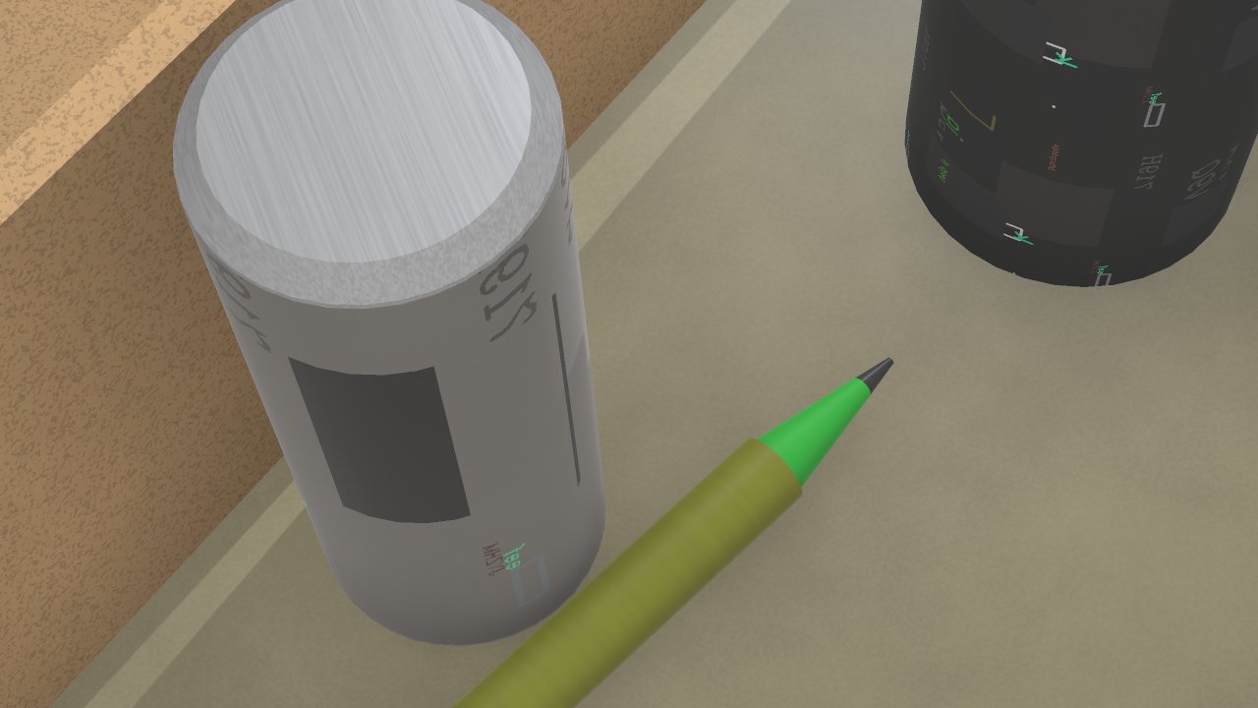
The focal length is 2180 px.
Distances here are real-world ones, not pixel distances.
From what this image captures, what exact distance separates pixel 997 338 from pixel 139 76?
7.23 inches

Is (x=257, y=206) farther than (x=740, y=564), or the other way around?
(x=740, y=564)

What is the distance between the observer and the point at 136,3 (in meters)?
0.466

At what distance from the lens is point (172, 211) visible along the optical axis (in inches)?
13.28

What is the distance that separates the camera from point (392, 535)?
351mm

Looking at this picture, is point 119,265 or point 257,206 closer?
point 257,206

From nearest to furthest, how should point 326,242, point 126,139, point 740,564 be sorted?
point 326,242
point 126,139
point 740,564

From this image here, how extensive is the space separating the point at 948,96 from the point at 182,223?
14.1cm

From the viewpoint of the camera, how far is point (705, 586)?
39.6 cm

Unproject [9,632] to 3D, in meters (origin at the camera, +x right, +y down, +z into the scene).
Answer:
(-0.105, 0.047, 0.368)

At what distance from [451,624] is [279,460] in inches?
2.19

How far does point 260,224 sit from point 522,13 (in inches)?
4.92

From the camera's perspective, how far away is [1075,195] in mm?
394

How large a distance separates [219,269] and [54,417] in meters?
0.065

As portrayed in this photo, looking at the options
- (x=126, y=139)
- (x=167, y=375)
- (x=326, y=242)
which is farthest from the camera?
(x=167, y=375)

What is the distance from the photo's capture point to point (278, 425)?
0.336 meters

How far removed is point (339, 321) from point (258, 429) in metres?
0.121

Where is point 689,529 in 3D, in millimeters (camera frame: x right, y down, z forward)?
(11, 31, 392)

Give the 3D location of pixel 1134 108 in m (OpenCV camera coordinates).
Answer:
(0.085, -0.041, 0.368)

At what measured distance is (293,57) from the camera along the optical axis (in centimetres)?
29.7

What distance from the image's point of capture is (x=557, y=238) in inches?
11.89

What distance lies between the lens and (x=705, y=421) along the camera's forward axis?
1.372 ft
